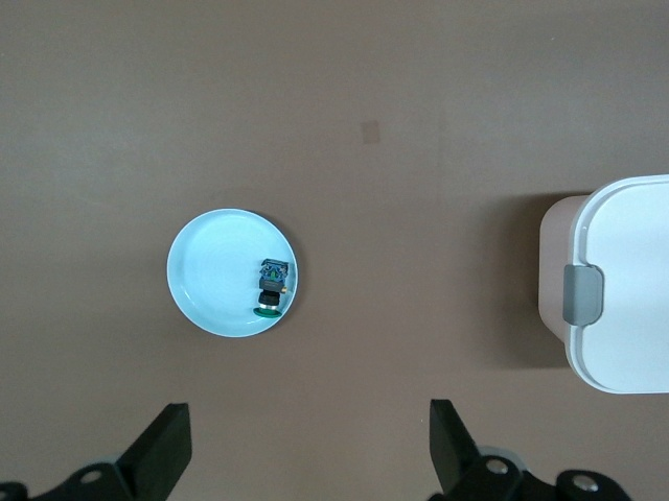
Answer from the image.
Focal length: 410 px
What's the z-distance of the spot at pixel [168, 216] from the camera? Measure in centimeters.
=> 57.2 cm.
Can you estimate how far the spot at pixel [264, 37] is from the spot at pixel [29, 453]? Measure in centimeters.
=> 72.7 cm.
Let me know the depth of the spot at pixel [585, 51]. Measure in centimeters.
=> 52.4 cm.
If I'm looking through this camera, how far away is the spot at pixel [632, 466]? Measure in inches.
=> 24.1 in.
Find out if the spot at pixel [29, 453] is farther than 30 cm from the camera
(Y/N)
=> Y.
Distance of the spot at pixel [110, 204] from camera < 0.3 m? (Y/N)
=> N.
